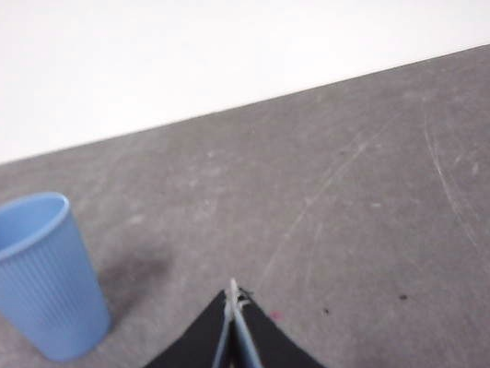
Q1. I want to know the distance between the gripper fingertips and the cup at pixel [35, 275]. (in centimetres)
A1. 18.7 cm.

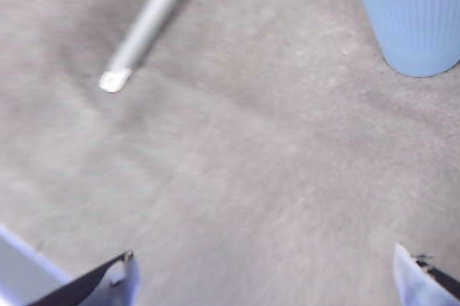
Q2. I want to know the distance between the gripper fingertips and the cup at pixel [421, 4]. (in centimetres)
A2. 16.1 cm.

